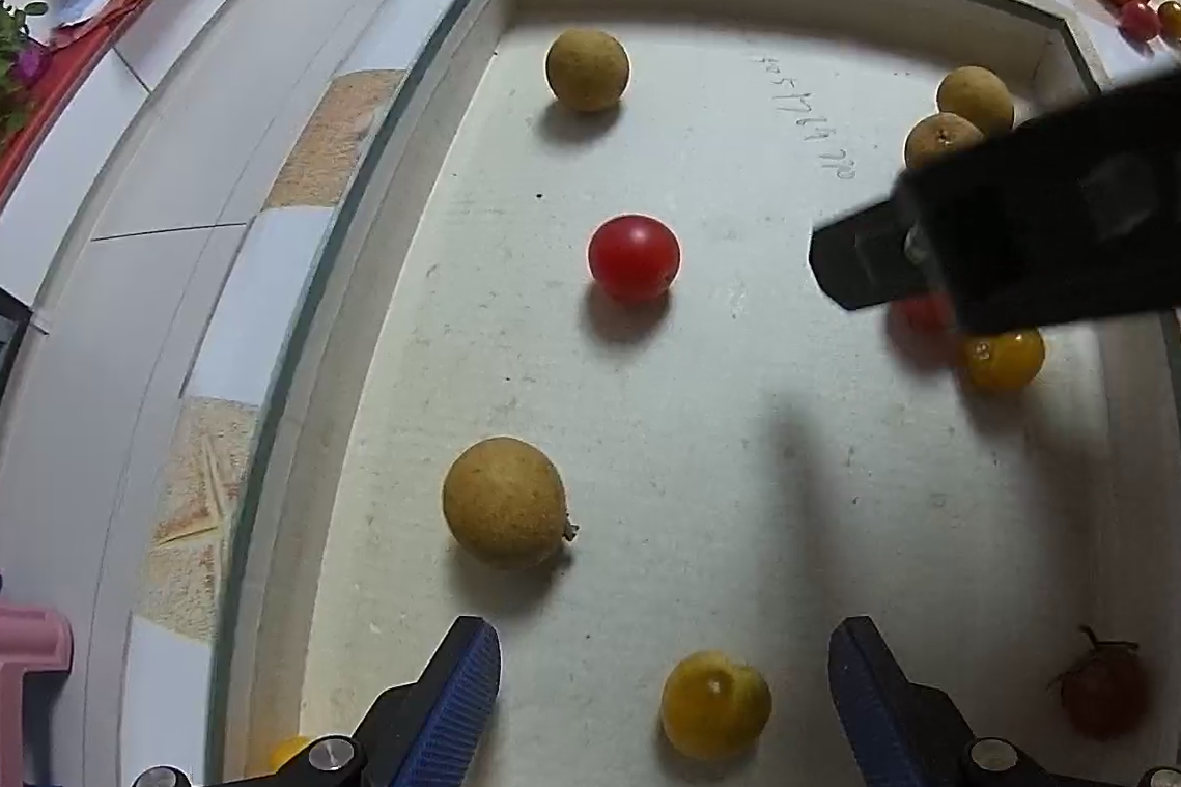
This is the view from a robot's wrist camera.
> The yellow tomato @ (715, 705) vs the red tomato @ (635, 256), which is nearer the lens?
The yellow tomato.
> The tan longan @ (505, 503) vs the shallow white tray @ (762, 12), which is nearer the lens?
The tan longan.
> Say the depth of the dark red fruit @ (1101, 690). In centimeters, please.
~11.5 cm.
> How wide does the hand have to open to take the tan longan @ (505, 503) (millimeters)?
~25 mm.
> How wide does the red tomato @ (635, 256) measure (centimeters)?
~2.2 cm.
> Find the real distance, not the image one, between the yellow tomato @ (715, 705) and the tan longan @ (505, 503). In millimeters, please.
~55 mm.
